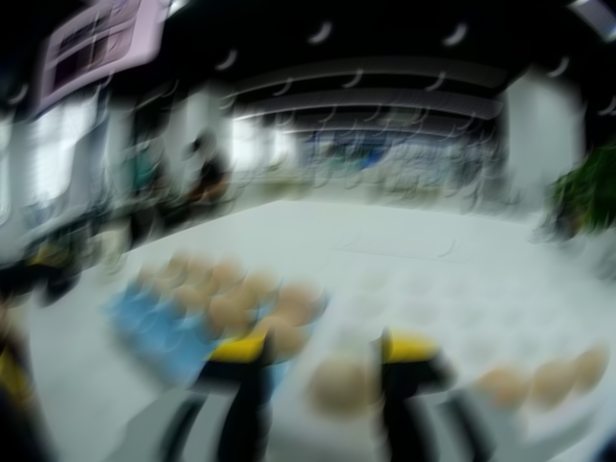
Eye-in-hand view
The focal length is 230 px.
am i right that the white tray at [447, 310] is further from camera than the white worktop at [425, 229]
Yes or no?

no

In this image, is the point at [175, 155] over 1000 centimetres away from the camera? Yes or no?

no

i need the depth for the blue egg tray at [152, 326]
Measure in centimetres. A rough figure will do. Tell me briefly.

I'd say 16 centimetres.

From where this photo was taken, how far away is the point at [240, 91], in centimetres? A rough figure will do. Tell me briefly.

437 centimetres or so.

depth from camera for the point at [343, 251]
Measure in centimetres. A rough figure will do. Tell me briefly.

It's 42 centimetres away.

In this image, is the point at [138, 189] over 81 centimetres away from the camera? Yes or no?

yes

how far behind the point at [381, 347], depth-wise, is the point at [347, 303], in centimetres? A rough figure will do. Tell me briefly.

12 centimetres behind.

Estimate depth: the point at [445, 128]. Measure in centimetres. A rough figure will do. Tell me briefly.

The depth is 494 centimetres.

